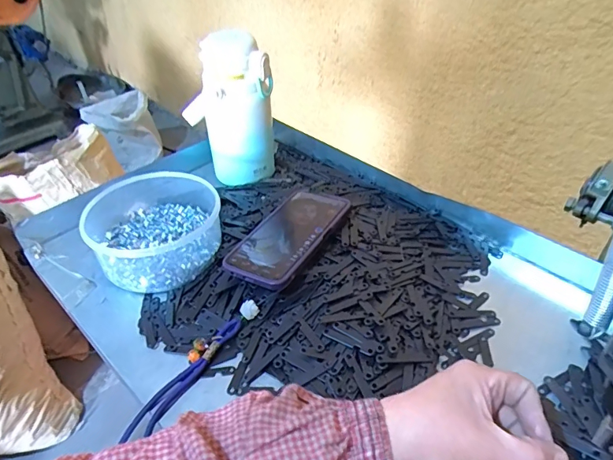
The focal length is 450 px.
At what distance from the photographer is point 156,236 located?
0.527 metres

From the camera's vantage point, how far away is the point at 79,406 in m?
1.270

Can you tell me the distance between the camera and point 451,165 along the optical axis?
1.427m

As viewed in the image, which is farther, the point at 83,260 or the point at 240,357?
the point at 83,260

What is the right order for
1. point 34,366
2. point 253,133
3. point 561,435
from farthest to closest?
point 34,366 → point 253,133 → point 561,435

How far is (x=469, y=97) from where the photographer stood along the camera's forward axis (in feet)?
4.168

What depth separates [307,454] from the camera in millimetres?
267

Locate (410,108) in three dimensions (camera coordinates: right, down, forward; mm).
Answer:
(334, -393, 1437)

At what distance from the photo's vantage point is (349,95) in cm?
160.9

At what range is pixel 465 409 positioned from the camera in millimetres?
284

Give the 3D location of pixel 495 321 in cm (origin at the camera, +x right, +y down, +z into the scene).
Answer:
(19.1, 9.3, 44.9)

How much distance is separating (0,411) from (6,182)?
0.563 meters

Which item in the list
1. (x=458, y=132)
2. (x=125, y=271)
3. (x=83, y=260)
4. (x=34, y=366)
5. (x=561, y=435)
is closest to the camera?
(x=561, y=435)

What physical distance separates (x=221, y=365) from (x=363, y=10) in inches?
51.74

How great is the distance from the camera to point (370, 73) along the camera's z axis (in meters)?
1.499

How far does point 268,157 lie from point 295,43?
4.061ft

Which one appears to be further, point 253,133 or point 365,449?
point 253,133

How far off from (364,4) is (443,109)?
1.373 feet

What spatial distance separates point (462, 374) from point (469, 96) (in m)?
1.137

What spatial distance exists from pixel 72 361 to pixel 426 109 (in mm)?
1358

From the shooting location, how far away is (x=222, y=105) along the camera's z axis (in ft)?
1.860

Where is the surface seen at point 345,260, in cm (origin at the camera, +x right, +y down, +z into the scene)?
(4.3, 3.3, 49.0)

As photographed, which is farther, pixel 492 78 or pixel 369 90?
pixel 369 90
